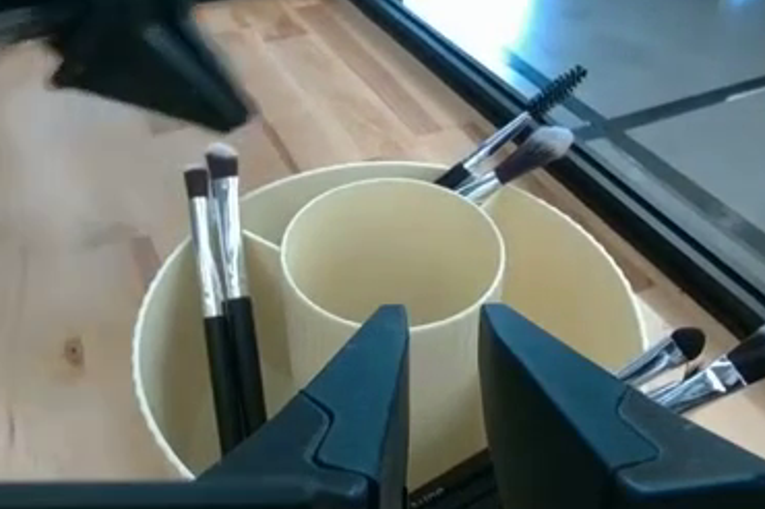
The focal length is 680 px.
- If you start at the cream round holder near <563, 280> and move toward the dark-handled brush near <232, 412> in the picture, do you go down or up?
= down
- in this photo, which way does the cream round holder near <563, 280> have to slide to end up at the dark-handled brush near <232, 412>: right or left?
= left
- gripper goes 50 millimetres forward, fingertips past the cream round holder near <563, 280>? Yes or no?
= No
